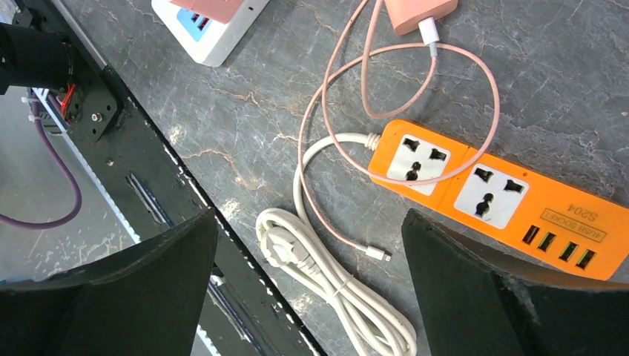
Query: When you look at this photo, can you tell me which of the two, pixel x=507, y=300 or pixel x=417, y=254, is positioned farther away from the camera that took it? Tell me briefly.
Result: Pixel x=417, y=254, I'd say.
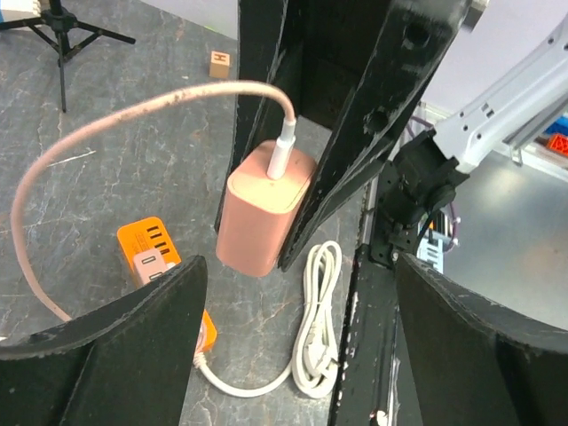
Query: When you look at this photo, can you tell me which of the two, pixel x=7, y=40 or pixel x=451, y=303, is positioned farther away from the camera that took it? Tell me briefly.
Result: Pixel x=7, y=40, I'd say.
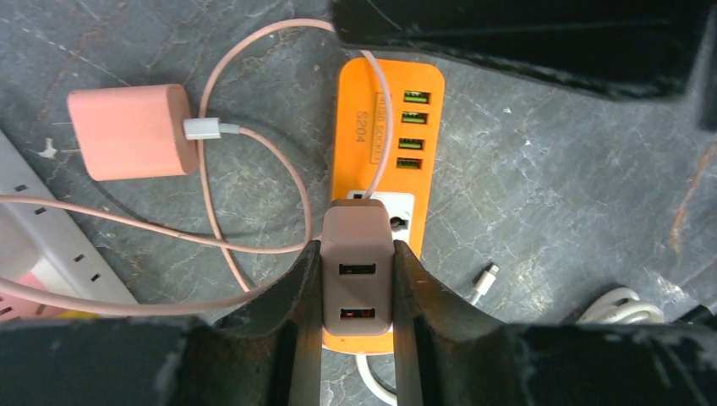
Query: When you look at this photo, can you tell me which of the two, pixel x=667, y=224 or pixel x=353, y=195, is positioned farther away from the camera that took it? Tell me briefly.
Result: Pixel x=667, y=224, I'd say.
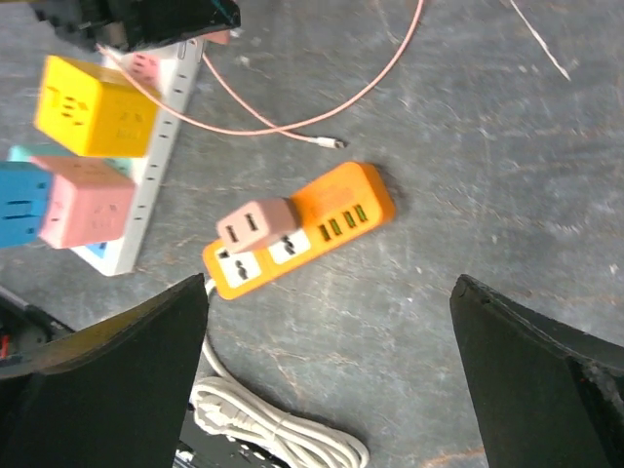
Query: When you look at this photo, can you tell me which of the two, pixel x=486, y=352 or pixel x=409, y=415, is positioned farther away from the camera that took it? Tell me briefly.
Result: Pixel x=409, y=415, I'd say.
